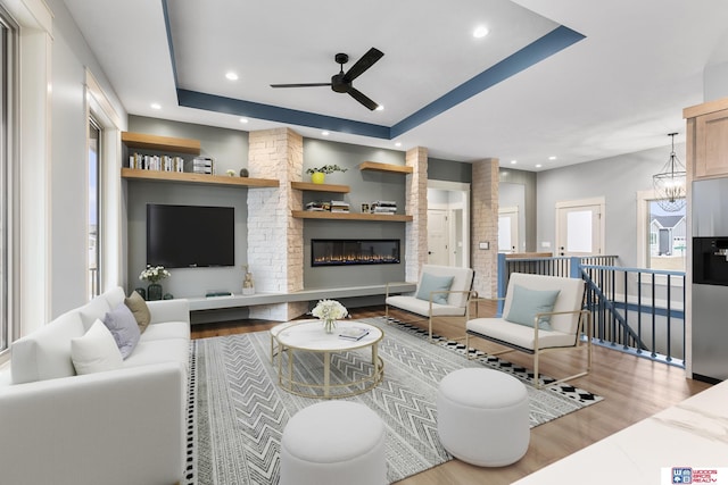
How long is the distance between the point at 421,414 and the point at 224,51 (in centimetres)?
378

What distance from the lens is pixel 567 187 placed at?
295 inches

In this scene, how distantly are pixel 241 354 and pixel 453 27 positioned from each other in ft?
12.5

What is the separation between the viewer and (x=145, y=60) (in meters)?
3.19

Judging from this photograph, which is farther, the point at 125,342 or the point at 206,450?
the point at 125,342

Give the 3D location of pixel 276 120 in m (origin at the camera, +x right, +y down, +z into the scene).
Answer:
(-1.24, -1.73, 4.81)

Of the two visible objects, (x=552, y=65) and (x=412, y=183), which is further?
(x=412, y=183)

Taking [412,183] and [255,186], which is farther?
[412,183]

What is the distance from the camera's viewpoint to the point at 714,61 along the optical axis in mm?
3139

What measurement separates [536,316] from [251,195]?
4123mm

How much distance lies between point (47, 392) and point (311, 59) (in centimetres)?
348

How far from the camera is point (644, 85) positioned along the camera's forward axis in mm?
3654

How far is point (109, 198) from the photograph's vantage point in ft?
12.9

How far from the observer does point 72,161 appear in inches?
100

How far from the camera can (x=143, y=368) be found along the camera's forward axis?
5.21 ft

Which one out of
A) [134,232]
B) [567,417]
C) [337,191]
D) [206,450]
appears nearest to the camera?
[206,450]

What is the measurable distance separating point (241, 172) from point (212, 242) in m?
1.11

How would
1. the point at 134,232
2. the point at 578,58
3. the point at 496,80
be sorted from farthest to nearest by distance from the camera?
1. the point at 134,232
2. the point at 496,80
3. the point at 578,58

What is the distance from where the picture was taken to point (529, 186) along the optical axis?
320 inches

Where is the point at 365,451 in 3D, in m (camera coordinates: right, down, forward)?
(0.01, 0.91, 1.47)

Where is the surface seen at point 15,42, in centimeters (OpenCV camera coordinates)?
(-208, -119, 202)

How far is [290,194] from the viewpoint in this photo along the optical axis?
199 inches

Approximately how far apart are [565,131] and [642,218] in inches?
104
